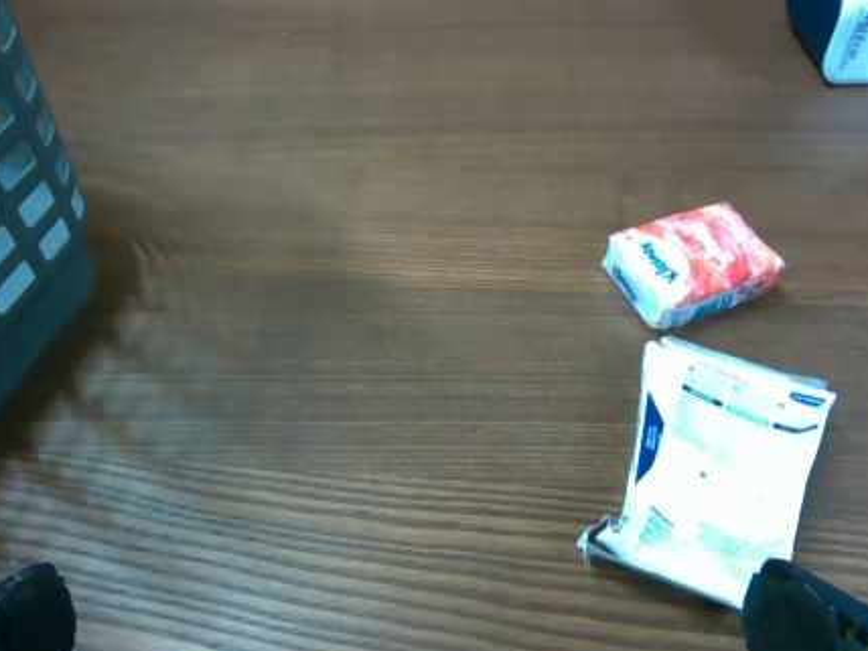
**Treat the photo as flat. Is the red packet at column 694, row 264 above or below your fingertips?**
above

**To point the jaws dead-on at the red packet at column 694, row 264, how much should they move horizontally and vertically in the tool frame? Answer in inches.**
right 6 / down 1

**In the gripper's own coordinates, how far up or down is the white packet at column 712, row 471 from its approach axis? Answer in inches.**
down 3

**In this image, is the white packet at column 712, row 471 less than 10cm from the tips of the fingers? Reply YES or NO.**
NO

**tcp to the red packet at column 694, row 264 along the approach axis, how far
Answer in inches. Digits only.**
10

